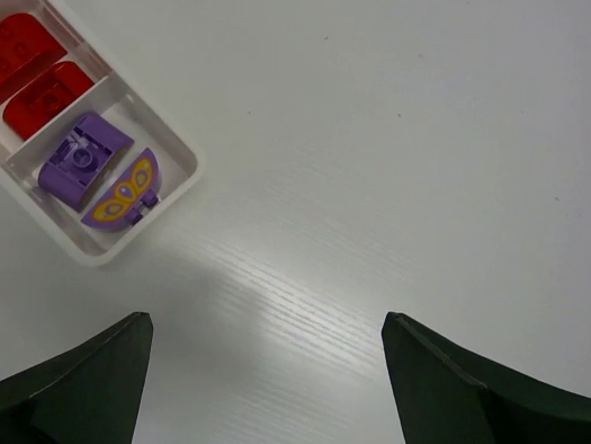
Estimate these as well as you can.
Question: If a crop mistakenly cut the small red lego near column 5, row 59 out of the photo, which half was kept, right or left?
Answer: Right

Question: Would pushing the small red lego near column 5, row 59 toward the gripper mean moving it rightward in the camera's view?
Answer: Yes

